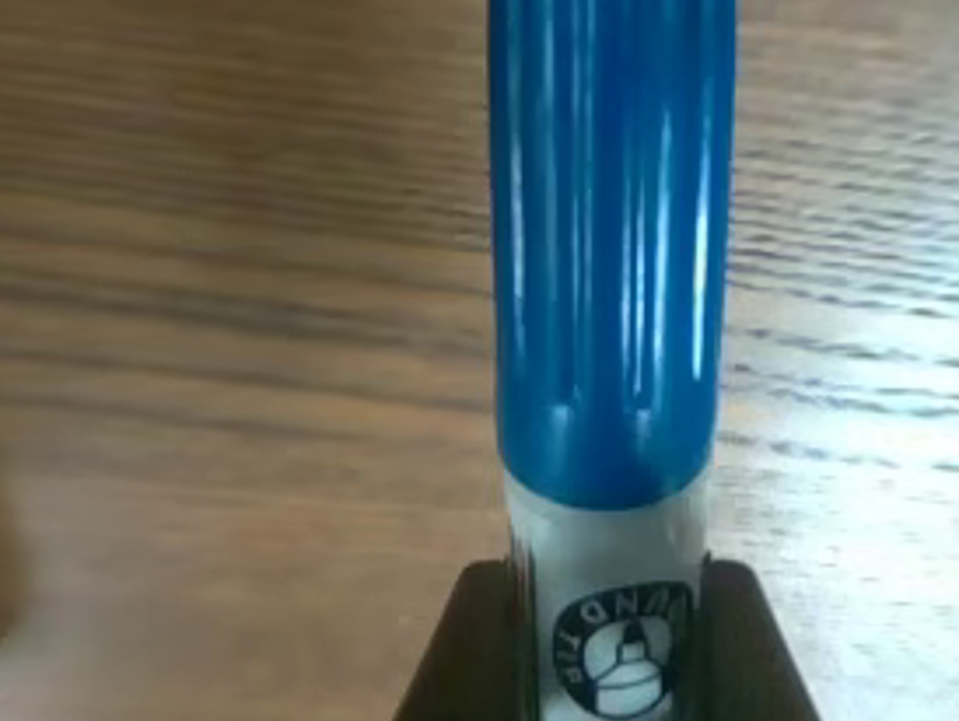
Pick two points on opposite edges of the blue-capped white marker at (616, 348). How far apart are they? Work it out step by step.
Real span ≈ 1.4 cm
Edges: (498, 348), (719, 348)
Span in the image = 719 − 498 = 221 px
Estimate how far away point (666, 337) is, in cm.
7.2
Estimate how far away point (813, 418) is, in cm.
18.1
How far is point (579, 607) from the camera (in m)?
0.078
